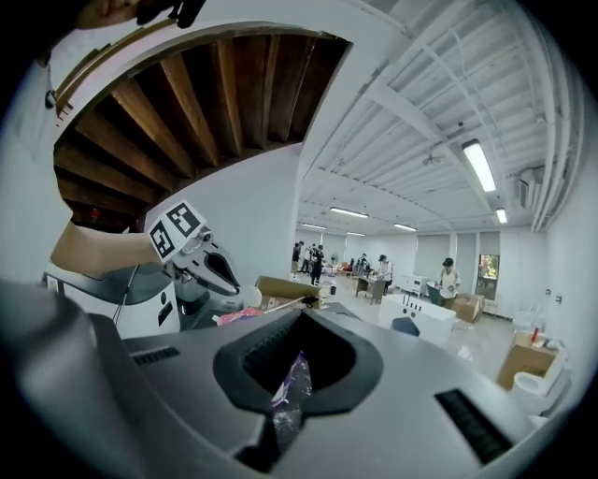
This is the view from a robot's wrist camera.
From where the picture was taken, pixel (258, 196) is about 1.511 meters away.
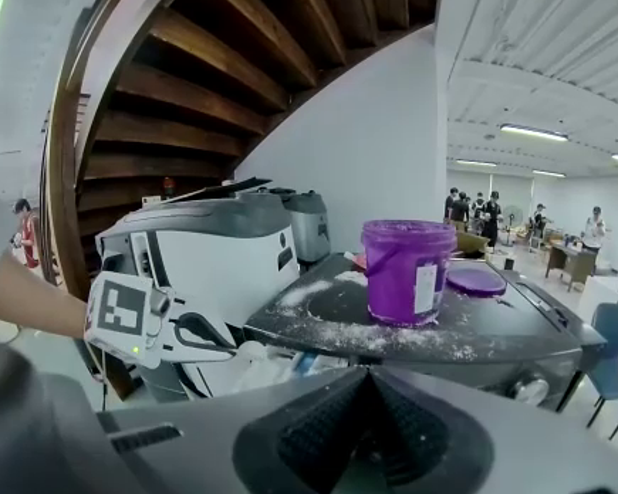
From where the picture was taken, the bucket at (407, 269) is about 0.290 meters away.
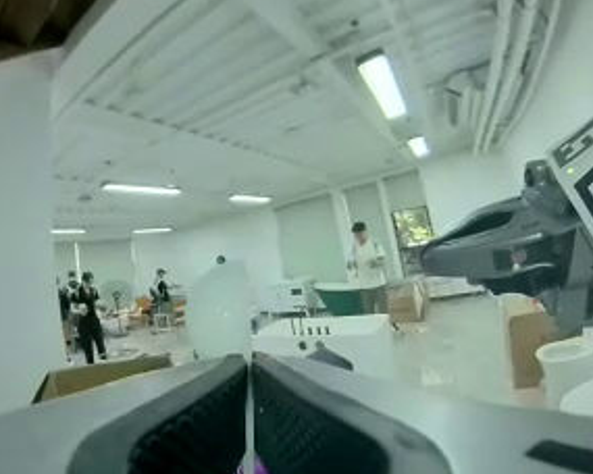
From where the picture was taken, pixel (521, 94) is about 2.953 meters away.
